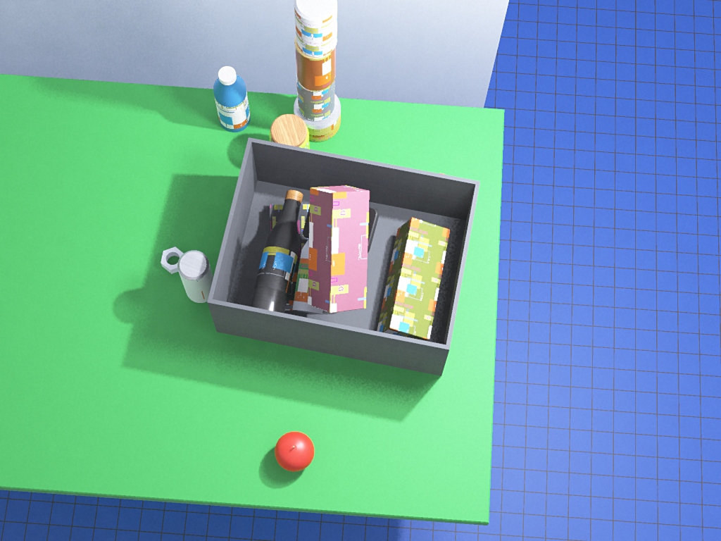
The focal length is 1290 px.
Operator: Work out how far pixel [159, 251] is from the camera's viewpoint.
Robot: roughly 230 cm
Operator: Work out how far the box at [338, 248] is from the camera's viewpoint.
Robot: roughly 206 cm
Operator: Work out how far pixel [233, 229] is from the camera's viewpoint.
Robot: roughly 217 cm
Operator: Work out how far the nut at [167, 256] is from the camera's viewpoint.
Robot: roughly 228 cm
